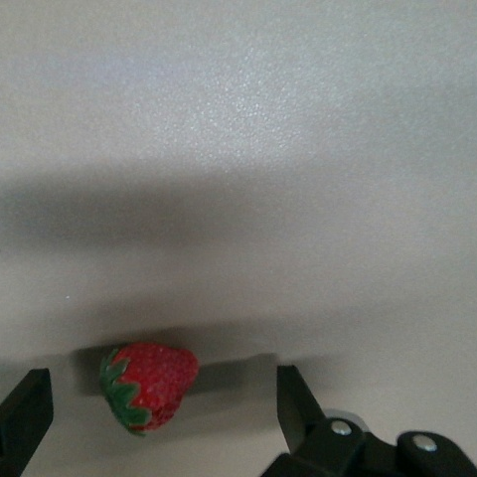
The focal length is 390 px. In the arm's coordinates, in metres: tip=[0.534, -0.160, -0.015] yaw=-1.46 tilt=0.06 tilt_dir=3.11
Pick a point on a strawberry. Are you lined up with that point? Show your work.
Strawberry: pixel (148, 385)
Where the gripper would land: (166, 380)
Offset right in the picture ≈ -0.003 m
Offset up in the picture ≈ 0.014 m
Picture right, in the arm's axes = (cos(yaw), sin(yaw)) = (cos(-1.46), sin(-1.46)) = (0.111, -0.994)
Picture up, in the arm's axes = (-sin(yaw), cos(yaw)) = (0.994, 0.111)
Move = offset right × picture right + offset up × picture up = -0.003 × (0.111, -0.994) + 0.014 × (0.994, 0.111) = (0.014, 0.005) m
Target = tip + move = (0.534, -0.160) + (0.014, 0.005) = (0.548, -0.155) m
Length of the move = √(0.014² + 0.005²) = 0.015 m
Lined up (within 0.02 m)? 0.015 < 0.02, so yes
